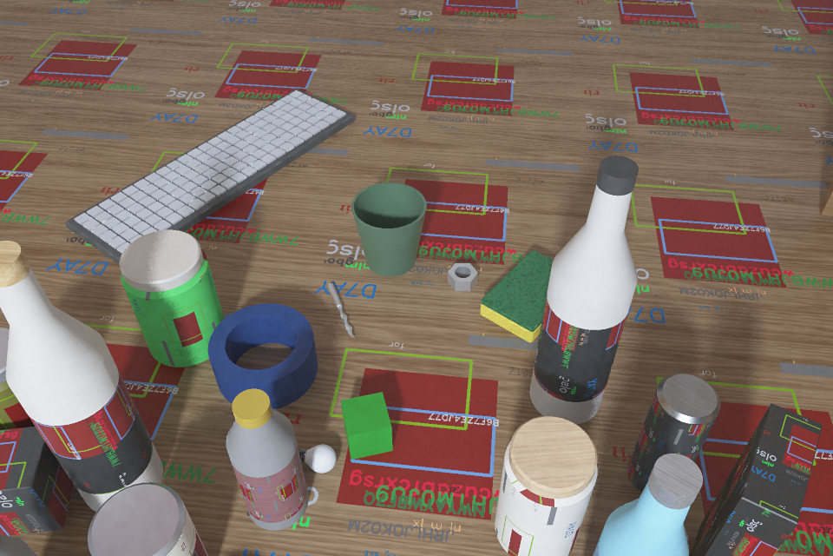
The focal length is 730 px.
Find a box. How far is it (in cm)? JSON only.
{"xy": [762, 489], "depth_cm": 49.0}
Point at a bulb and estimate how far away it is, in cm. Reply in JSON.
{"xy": [318, 458], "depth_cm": 70.1}
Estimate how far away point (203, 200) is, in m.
0.996
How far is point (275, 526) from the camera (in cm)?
67.1
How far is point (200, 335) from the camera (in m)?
0.785
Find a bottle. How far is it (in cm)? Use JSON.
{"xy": [266, 462], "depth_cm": 59.8}
